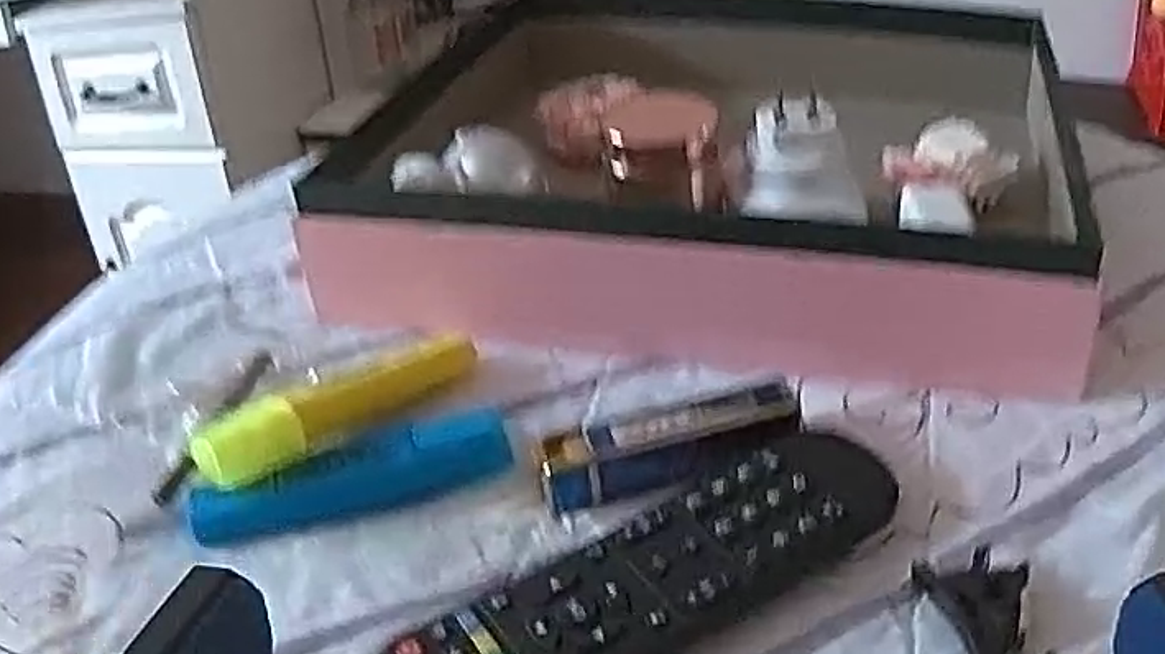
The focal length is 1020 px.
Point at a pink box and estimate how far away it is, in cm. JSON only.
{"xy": [695, 299], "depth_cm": 32.5}
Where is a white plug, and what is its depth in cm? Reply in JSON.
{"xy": [802, 151], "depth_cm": 35.8}
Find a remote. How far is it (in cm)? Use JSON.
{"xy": [638, 615], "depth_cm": 23.7}
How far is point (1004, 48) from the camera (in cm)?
47.9
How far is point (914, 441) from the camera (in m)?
0.30
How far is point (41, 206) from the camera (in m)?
2.00
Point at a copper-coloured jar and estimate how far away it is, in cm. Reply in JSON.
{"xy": [659, 148], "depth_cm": 36.2}
